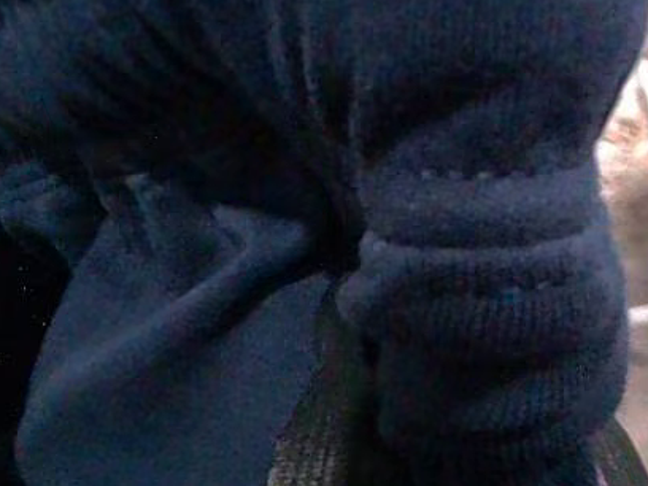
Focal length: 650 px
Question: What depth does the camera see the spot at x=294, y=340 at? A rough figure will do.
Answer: About 10 cm.

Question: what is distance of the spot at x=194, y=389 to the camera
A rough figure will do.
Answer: About 11 cm.

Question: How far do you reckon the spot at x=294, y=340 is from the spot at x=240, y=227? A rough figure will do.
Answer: About 2 cm.

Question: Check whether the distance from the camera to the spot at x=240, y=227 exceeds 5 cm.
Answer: Yes.

